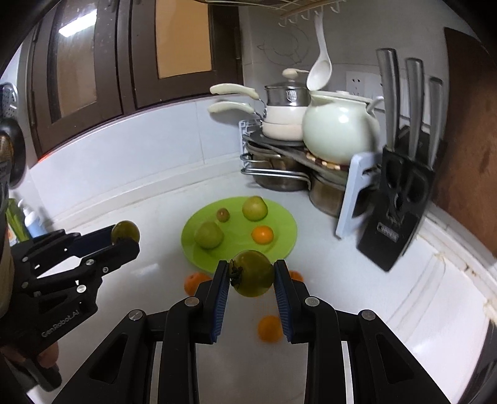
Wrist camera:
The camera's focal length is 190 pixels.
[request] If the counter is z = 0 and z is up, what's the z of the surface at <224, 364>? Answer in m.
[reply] 0.000 m
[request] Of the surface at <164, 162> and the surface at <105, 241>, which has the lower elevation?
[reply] The surface at <164, 162>
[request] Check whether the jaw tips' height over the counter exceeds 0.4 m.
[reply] No
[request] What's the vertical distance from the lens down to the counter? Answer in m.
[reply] 0.254 m
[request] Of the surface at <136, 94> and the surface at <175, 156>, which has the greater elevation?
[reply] The surface at <136, 94>
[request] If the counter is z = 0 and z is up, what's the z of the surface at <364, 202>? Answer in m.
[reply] 0.041 m
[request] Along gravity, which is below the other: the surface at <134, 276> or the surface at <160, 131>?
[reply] The surface at <134, 276>
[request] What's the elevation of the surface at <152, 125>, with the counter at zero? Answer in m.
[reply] 0.207 m
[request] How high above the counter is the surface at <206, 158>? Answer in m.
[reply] 0.065 m
